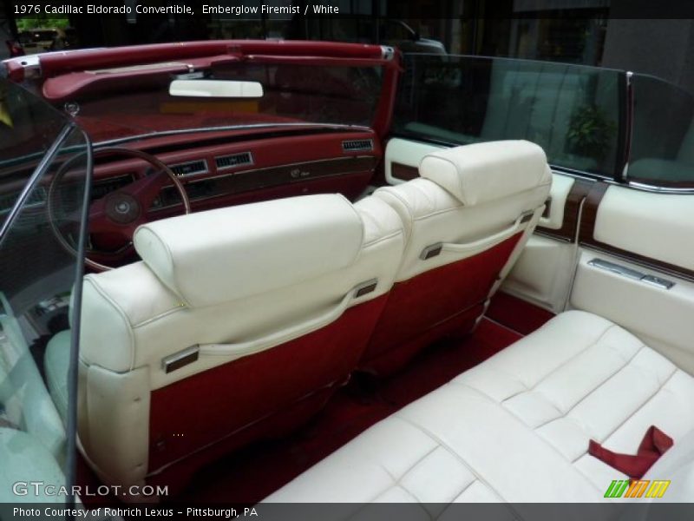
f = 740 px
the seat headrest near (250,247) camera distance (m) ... 1.302
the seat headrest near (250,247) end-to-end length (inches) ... 15.4
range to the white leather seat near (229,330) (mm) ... 1394
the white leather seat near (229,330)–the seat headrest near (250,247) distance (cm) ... 18.8
